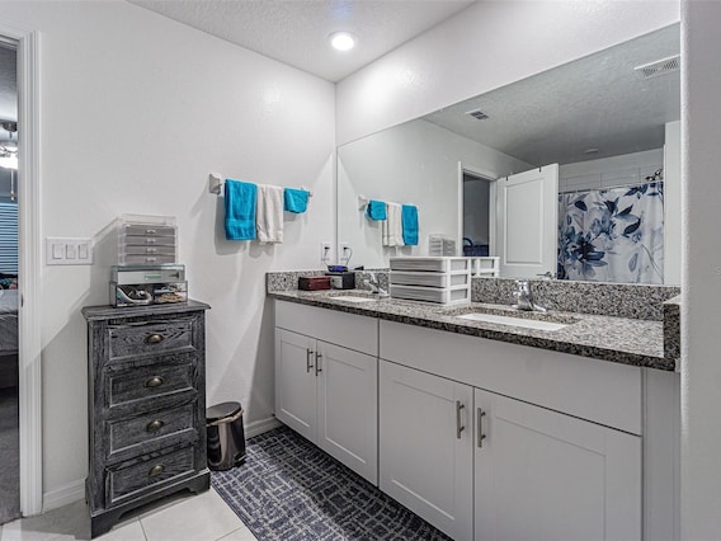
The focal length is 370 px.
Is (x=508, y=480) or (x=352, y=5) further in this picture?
(x=352, y=5)

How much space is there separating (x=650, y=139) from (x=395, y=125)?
135 centimetres

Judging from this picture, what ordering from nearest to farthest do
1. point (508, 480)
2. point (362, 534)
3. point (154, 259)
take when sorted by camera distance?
point (508, 480) → point (362, 534) → point (154, 259)

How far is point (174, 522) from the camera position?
5.26 feet

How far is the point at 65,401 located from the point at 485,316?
200 centimetres

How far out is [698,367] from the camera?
2.37 ft

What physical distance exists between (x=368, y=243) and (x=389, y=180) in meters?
0.45

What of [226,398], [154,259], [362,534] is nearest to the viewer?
[362,534]

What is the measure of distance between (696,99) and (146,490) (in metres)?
2.25

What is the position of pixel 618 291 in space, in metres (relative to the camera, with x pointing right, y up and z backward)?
(1.03, -0.08, -1.52)

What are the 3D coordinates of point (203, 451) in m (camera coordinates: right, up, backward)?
(-0.76, -0.88, -1.81)

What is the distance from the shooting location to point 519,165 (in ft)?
6.06

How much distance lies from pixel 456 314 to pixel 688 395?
1.01 metres

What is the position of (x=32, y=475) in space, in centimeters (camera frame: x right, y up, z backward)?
(-147, -91, -165)

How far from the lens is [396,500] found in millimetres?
1643

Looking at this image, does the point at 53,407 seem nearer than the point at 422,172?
Yes

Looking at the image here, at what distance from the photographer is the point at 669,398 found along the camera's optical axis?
931 mm

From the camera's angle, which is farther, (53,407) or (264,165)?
(264,165)

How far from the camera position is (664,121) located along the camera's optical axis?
4.62ft

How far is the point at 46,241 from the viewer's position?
1.68 m

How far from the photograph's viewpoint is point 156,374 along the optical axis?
1678 millimetres

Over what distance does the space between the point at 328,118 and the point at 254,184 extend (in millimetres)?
859

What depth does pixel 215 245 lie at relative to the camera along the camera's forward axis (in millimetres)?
2223
